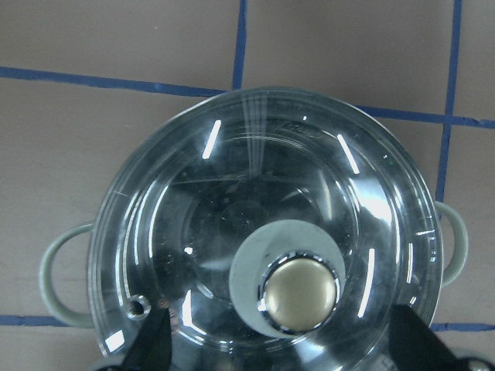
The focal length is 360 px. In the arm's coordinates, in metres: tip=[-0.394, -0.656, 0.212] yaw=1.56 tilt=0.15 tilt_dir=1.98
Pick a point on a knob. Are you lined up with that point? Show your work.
Knob: at (301, 290)
Where the gripper would land: (267, 296)
Error right in the picture ≈ 0.018 m
Error up in the picture ≈ 0.002 m
Picture right, in the arm's axes = (cos(yaw), sin(yaw)) = (cos(1.56), sin(1.56)) = (0.011, 1.000)
Picture up, in the arm's axes = (-sin(yaw), cos(yaw)) = (-1.000, 0.011)
Move = error right * picture right + error up * picture up = 0.018 * (0.011, 1.000) + 0.002 * (-1.000, 0.011) = (-0.002, 0.018) m
New position = tip + move = (-0.394, -0.656) + (-0.002, 0.018) = (-0.396, -0.638) m
Length of the move = sqrt((-0.002)^2 + 0.018^2) = 0.018 m
Lined up (within 0.02 m)? 0.018 < 0.02, so yes
